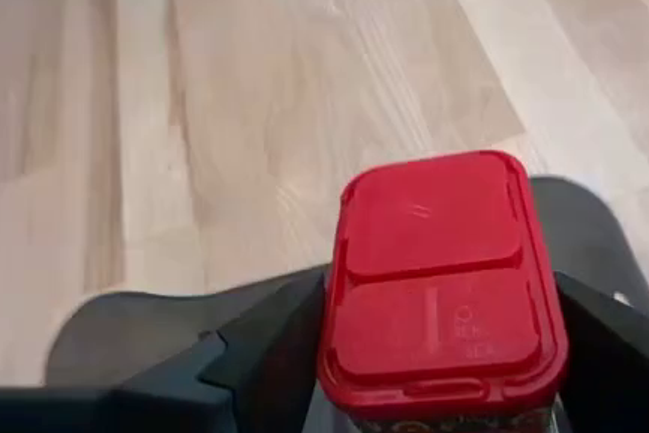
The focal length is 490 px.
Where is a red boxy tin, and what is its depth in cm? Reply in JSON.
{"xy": [441, 361], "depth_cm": 7.9}
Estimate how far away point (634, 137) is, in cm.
24.4
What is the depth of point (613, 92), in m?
0.26
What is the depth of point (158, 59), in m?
0.34
